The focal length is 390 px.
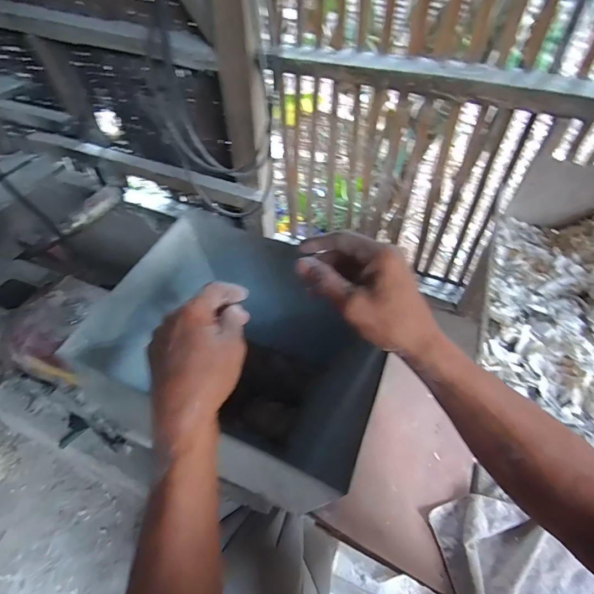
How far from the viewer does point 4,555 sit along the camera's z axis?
1.162m

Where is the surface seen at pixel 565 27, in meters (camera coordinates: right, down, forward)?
(0.479, -0.484, 0.694)

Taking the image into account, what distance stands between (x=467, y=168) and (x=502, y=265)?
0.301 m

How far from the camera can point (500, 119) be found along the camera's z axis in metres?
0.836

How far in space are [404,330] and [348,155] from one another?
852 mm

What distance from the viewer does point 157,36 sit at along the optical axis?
879 millimetres

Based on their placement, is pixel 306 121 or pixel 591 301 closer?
pixel 591 301

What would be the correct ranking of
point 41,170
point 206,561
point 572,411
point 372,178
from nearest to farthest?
1. point 206,561
2. point 572,411
3. point 372,178
4. point 41,170

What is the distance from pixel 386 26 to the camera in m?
0.790

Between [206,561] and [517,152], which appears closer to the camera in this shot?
[206,561]

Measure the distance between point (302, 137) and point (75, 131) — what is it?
2.496 ft

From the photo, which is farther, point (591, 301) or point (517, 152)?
point (517, 152)

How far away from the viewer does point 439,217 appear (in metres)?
1.101

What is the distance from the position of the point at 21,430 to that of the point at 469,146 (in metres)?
1.631

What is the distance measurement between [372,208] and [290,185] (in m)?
0.267

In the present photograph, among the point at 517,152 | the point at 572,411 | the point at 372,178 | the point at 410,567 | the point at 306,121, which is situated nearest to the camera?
the point at 410,567

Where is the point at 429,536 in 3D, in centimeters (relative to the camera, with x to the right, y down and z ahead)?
(15.9, 28.9, 47.7)

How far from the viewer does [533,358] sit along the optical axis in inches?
25.19

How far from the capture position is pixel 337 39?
0.851 meters

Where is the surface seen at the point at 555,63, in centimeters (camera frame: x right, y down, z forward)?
(48.6, -44.1, 73.1)

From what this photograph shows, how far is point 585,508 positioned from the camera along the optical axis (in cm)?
30.3

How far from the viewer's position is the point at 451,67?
78.1 cm

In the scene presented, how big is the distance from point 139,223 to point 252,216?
21.72 inches
